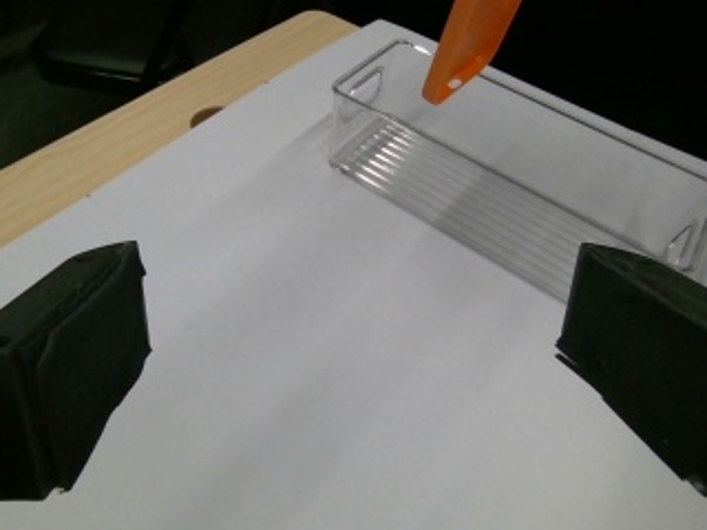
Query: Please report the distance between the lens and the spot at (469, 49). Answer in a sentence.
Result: That's 284 millimetres.
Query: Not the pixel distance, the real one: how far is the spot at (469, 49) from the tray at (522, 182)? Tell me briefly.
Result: Approximately 163 millimetres.
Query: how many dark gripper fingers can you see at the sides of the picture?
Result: there are two dark gripper fingers, one on each side.
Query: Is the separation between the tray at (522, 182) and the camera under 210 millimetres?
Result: no
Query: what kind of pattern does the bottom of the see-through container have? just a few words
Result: parallel raised ridges
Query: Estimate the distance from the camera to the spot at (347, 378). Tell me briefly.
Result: Roughly 297 millimetres.
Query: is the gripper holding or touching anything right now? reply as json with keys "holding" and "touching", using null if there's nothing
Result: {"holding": null, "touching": null}
